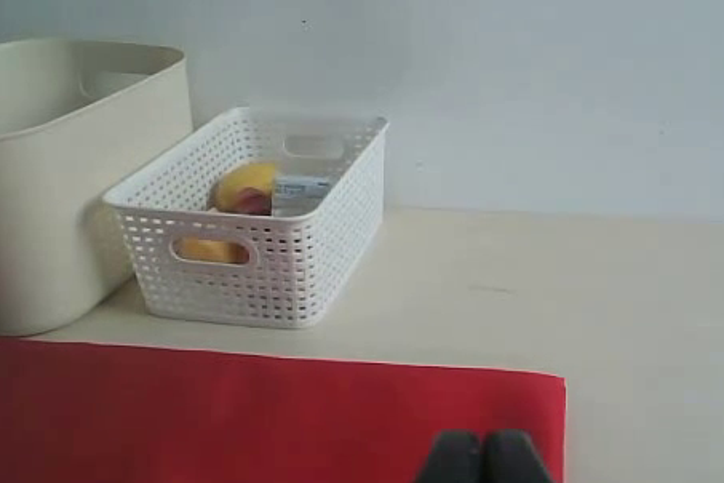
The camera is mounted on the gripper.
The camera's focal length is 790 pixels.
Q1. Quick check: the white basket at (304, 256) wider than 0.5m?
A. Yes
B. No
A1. B.

